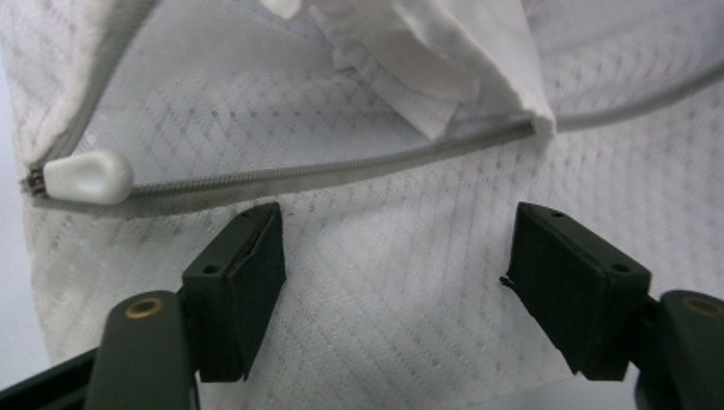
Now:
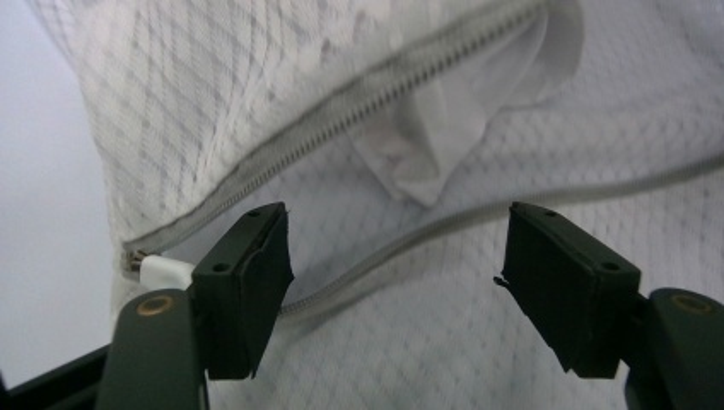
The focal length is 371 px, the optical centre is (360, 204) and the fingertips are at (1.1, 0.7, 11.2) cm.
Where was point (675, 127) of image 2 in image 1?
[650, 53]
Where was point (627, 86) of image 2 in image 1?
[617, 5]
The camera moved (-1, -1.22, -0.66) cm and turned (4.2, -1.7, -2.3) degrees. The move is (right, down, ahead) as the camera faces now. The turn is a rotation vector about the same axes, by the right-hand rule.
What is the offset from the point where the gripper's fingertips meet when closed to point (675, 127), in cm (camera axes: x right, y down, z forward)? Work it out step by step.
In image 1: (650, 53)
Lens distortion: small
Without the rotation = (650, 53) rotated by (-4.2, 1.7, 2.3) degrees = (666, 92)
Parallax in y = 92 − 127 = -35 px
Pixels from centre = 92 − 204 = -112 px
Depth = (focal length × move down − pixels from centre × move ahead) / parallax = (371 × (-1.22) − (-112) × (-0.66)) / (-35) = (-452.62 − 73.92) / (-35) = -526.54 / (-35) = 15.0 cm
Right of the camera ≈ 12.9 cm
Down from the camera ≈ -3.2 cm
From the fingertips = (right, down, depth) − fingertips = (12.9, -3.2, 15.0) − (1.1, 0.7, 11.2) = (11.8, -3.9, 3.8) cm
Would the fingertips close on that exact spot? no
